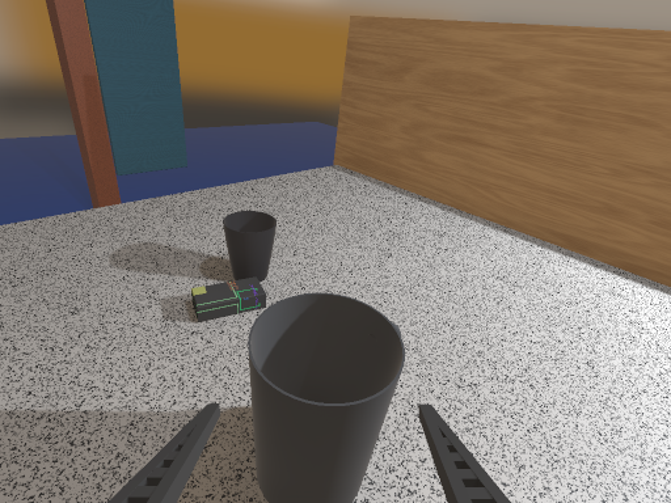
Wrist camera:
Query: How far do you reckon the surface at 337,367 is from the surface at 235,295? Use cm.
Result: 15.2
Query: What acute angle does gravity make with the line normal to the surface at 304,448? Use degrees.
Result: 87
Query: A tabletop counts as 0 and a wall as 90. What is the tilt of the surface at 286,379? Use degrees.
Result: 88
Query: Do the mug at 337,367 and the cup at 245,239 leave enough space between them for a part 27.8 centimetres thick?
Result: no
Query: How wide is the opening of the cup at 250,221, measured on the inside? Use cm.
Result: 5.5
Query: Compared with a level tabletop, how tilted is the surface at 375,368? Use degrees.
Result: 88
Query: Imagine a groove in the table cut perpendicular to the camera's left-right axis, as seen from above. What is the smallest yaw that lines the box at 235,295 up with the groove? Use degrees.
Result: 58
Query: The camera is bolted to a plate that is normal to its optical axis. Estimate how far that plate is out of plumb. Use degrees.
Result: 29
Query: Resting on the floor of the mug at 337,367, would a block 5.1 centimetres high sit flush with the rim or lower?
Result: yes
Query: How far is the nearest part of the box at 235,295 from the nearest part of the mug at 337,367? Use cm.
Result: 12.7
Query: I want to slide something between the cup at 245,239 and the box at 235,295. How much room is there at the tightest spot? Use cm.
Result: 1.1
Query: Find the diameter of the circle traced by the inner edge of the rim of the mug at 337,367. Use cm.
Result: 7.8
